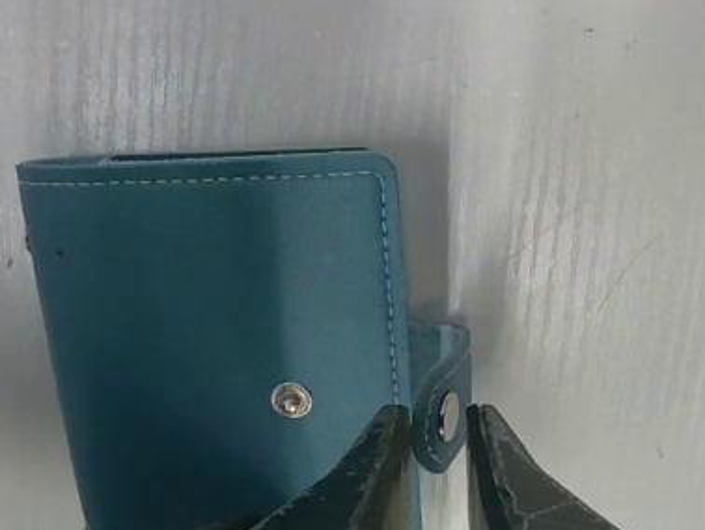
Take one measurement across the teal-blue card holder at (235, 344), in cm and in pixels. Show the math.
Physical span: about 9.0 cm
Edge pixels: (54, 377), (468, 366)
Span in pixels = sqrt((468 - 54)^2 + (377 - 366)^2) = 414 px
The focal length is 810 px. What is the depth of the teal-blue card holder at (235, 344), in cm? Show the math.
Distance = focal length * physical span / span in pixels = 810 * 9.0 / 414 = 17.6 cm
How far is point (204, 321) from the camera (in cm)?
16.5
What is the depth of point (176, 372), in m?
0.17
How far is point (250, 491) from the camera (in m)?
0.18
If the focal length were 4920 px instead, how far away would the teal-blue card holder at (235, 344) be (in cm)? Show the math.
Distance = focal length * physical span / span in pixels = 4920 * 9.0 / 414 = 107.0 cm
